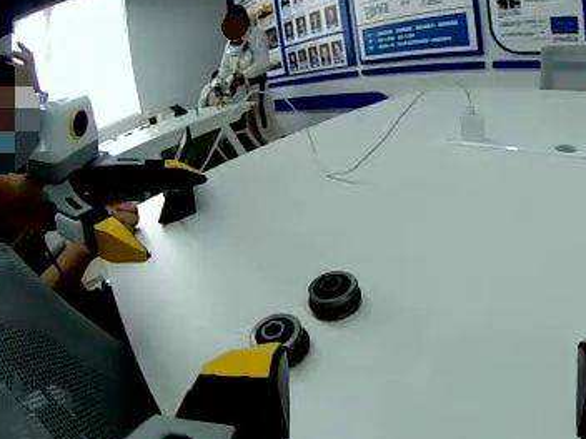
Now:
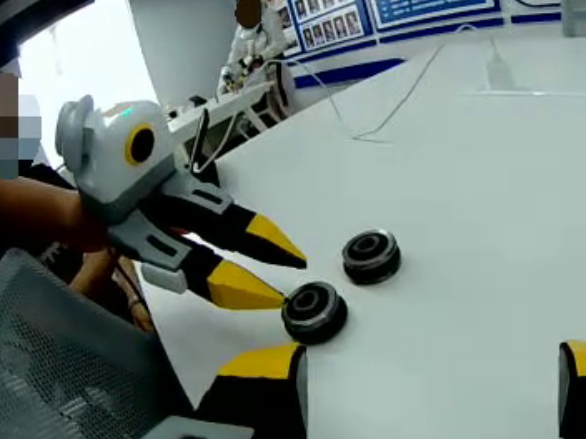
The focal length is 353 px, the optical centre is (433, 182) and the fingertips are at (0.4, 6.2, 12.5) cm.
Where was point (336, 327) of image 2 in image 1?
[299, 358]
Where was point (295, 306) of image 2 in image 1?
[263, 334]
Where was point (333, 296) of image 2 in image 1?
[298, 329]
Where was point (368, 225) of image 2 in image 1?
[335, 264]
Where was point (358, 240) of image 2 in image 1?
[324, 279]
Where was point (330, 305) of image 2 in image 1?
[294, 336]
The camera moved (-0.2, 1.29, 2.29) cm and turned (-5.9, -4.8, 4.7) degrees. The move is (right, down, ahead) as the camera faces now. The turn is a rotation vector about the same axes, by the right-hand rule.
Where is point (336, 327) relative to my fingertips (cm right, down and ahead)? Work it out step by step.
In image 1: (299, 358)
Lens distortion: too large to triangulate
Depth by eye ≈ 20.2 cm
Right of the camera ≈ -6.1 cm
Down from the camera ≈ 9.1 cm
From the fingertips = (right, down, depth) - fingertips = (-6.1, 9.1, 20.2) - (0.4, 6.2, 12.5) = (-6.5, 2.9, 7.7) cm
Would the fingertips close on that exact spot? no
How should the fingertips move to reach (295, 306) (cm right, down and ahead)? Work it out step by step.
In image 1: (263, 334)
Lens distortion: too large to triangulate
Depth by eye ≈ 20.5 cm
Right of the camera ≈ -8.9 cm
Down from the camera ≈ 8.0 cm
From the fingertips = (right, down, depth) - fingertips = (-8.9, 8.0, 20.5) - (0.4, 6.2, 12.5) = (-9.3, 1.8, 8.0) cm
Would the fingertips close on that exact spot? no
